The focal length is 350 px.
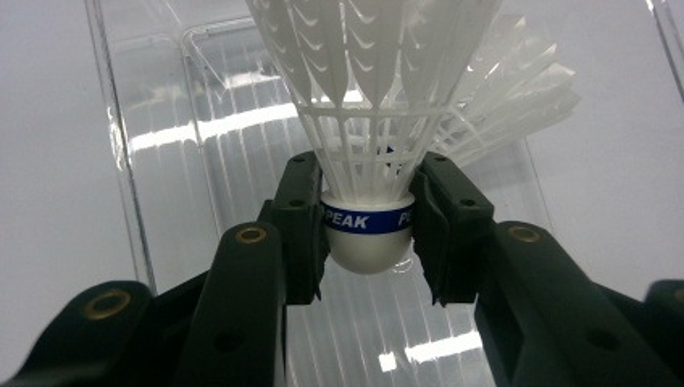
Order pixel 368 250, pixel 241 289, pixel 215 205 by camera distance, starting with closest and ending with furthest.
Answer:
pixel 241 289 < pixel 368 250 < pixel 215 205

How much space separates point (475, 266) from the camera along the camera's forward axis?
8.1cm

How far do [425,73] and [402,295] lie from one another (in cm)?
11.5

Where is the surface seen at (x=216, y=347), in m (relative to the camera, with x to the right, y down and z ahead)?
(-0.018, 0.023, 0.051)

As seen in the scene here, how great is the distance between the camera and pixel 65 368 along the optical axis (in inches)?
1.86

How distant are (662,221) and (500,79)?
0.14 metres

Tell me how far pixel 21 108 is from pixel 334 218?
0.16 meters

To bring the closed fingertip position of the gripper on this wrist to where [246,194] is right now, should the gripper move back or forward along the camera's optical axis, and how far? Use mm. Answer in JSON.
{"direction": "forward", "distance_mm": 47}

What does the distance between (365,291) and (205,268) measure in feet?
0.23

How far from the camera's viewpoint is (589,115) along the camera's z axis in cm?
17.9

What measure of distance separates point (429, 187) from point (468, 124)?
1.01 inches

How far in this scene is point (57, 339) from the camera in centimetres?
5.1

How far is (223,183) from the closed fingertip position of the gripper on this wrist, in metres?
0.08

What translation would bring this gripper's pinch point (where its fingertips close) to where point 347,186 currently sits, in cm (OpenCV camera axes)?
(-0.9, -0.4, -2.7)

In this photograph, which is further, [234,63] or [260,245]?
[234,63]

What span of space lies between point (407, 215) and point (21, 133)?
176 mm

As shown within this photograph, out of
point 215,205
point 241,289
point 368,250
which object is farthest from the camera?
point 215,205

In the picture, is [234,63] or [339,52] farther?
[234,63]

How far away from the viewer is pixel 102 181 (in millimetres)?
155

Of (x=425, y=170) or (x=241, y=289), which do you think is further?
(x=425, y=170)

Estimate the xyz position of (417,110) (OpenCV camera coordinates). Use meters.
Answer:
(0.015, -0.017, 0.072)

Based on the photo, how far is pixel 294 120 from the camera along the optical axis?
0.17m

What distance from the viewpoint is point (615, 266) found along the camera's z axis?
169mm

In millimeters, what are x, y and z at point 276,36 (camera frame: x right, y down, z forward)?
(-13, -31, 70)

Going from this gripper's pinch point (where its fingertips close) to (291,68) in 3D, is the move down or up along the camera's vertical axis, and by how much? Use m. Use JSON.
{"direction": "up", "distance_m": 0.028}

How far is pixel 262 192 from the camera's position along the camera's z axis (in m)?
0.16

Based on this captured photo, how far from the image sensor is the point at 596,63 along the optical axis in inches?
7.21
